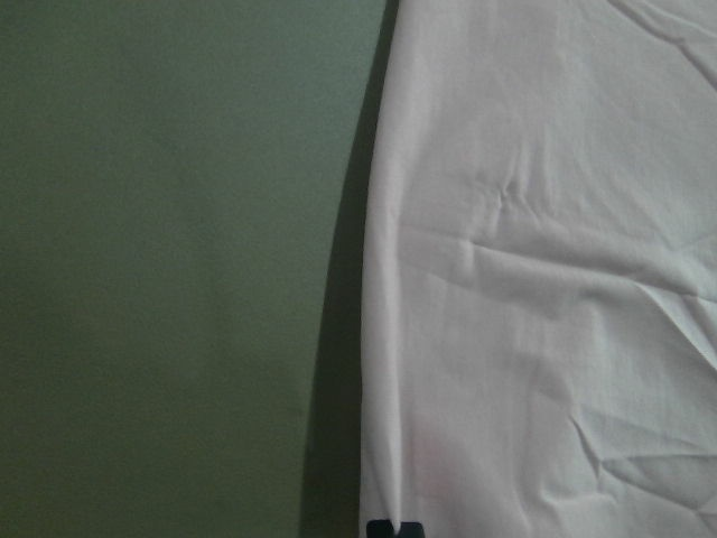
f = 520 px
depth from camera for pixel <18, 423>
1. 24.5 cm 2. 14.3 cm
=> 2
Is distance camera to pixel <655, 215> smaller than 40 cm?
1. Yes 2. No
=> 1
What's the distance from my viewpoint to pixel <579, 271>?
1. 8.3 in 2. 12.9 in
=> 1
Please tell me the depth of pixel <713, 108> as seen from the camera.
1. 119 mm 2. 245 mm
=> 2
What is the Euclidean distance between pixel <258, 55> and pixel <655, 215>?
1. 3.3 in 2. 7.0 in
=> 2
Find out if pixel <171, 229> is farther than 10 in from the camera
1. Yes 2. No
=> 2
